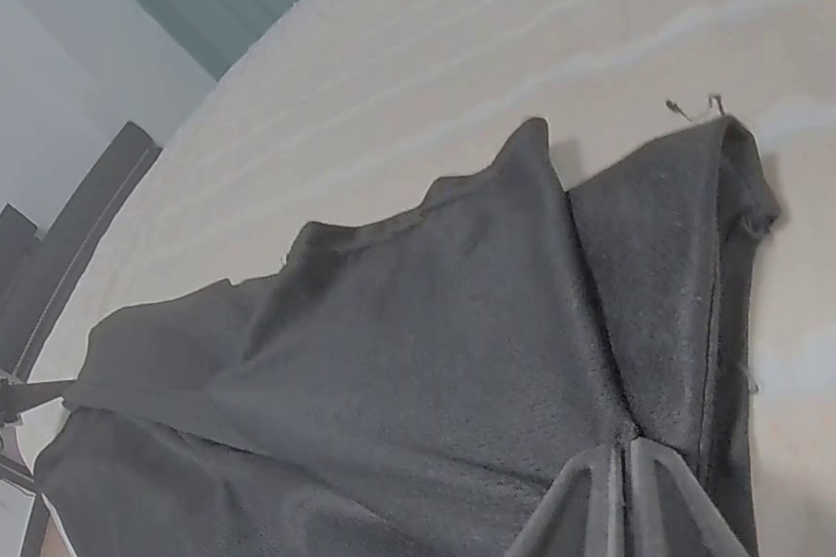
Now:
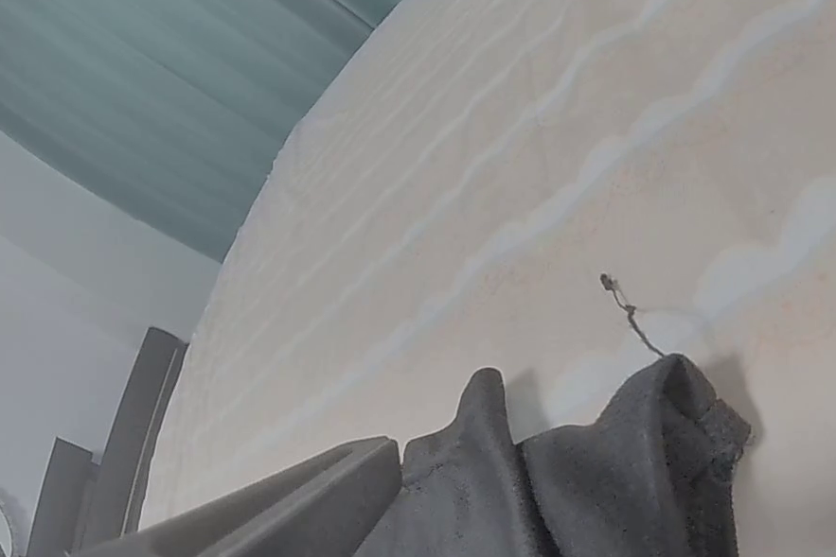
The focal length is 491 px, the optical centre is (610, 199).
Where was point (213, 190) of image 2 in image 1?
[233, 7]
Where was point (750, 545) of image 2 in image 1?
[763, 306]
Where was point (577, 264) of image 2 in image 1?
[643, 90]
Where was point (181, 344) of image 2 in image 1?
[155, 145]
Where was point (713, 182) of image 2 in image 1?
[786, 52]
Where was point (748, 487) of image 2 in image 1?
[769, 255]
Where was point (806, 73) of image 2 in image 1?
out of view
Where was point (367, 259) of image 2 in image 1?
[410, 72]
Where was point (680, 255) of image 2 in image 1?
[744, 96]
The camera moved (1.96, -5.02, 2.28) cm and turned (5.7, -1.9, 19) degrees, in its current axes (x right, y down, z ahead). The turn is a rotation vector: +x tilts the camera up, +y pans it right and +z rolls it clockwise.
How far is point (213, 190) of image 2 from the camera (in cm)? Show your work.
Same point in image 1: (233, 7)
Lens distortion: too large to triangulate
Estimated depth ≈ 182.2 cm
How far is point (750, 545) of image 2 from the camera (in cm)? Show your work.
Same point in image 1: (763, 306)
Lens distortion: too large to triangulate
Estimated depth ≈ 8.9 cm
